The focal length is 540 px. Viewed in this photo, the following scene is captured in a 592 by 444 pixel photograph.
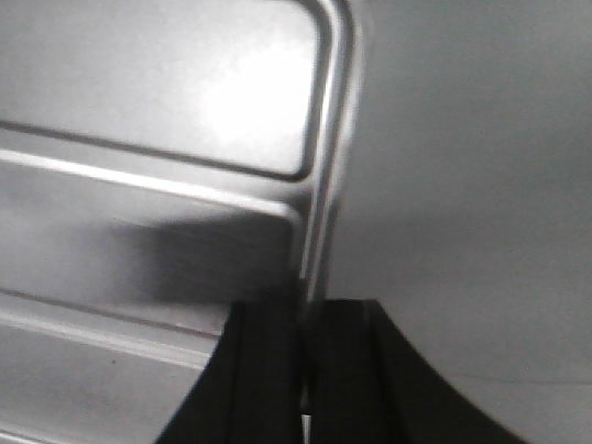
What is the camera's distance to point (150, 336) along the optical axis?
13.5cm

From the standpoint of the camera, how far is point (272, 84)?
0.11m

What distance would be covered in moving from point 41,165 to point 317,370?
0.242ft

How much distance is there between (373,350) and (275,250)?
34 mm

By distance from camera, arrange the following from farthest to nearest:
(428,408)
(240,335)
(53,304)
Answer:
(53,304), (240,335), (428,408)

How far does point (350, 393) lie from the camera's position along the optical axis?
3.40 inches

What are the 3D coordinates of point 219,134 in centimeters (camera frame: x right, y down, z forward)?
(-1.6, -1.9, 11.5)

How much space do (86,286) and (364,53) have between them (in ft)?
0.27

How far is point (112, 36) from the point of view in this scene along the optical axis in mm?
114

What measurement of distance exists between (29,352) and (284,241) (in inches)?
2.91

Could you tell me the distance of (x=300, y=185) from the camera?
11.6 centimetres

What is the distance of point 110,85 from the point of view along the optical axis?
0.12m

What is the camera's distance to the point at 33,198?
121 mm

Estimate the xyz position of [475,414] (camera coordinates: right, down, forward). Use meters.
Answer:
(0.024, 0.026, 0.075)

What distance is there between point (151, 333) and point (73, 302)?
0.79 inches

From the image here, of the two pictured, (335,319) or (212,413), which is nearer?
(212,413)

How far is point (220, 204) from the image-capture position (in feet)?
0.38

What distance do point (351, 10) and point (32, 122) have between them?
0.243ft

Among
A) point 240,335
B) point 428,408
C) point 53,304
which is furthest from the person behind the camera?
point 53,304

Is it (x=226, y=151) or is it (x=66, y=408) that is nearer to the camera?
(x=226, y=151)

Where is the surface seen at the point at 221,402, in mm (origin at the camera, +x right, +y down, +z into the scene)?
(-11, 26, 82)

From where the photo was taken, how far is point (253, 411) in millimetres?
81
